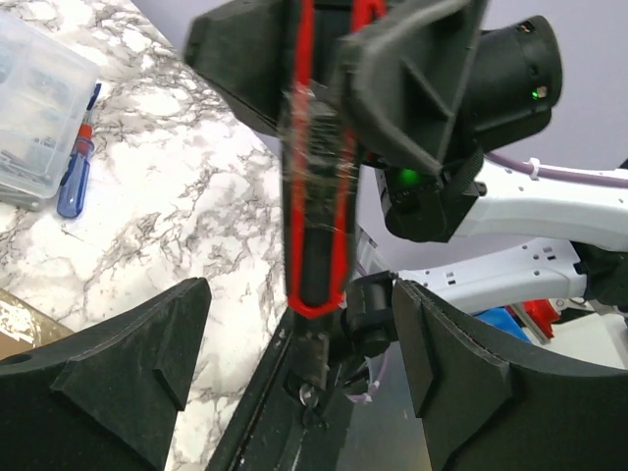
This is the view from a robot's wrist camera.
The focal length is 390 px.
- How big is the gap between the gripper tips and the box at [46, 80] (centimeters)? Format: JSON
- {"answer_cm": 40.9}
